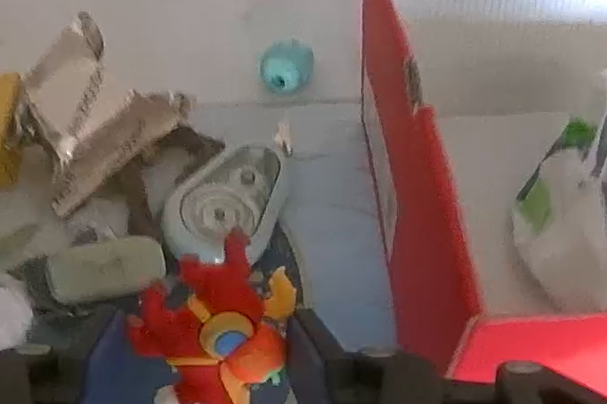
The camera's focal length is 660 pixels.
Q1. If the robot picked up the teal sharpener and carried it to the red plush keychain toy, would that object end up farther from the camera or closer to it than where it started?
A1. Closer.

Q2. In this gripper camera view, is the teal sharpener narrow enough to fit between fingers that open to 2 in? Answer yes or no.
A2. Yes.

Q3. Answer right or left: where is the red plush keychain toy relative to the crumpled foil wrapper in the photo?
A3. Right.

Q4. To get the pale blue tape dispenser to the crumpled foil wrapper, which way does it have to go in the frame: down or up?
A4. Up.

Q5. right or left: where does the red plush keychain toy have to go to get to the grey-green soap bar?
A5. Left.

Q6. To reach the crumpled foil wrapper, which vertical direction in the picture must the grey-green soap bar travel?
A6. Up.

